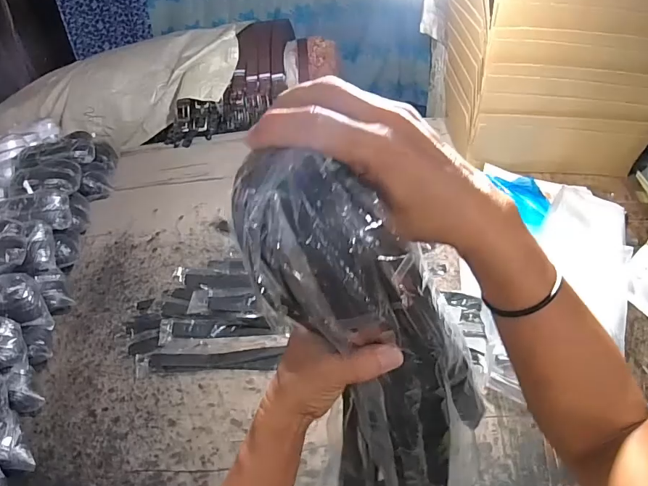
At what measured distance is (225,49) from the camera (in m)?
1.27

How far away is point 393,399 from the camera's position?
33.0 centimetres

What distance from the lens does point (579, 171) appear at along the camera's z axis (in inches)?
43.35

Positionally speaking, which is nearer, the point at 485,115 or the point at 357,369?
the point at 357,369

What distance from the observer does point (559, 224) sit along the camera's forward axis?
0.94 metres

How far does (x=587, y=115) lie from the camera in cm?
90.9

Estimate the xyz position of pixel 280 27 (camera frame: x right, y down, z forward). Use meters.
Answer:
(-0.143, -0.737, 1.380)

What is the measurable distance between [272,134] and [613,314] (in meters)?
0.81

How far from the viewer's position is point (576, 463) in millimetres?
262

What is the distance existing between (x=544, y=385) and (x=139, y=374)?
2.477 feet

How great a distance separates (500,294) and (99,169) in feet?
3.96

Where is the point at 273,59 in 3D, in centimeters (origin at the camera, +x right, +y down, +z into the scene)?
(-15.9, -59.5, 134.2)

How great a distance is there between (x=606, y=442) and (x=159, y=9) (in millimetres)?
2297

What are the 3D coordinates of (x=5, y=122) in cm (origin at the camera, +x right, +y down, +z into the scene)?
(-121.3, -52.4, 135.9)

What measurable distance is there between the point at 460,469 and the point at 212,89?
120.5 centimetres

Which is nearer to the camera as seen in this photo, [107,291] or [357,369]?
[357,369]

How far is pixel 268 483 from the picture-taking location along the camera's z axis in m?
0.32

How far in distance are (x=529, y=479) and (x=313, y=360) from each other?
52.0 cm

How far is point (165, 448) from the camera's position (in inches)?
26.94

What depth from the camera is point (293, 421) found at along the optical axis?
330 millimetres
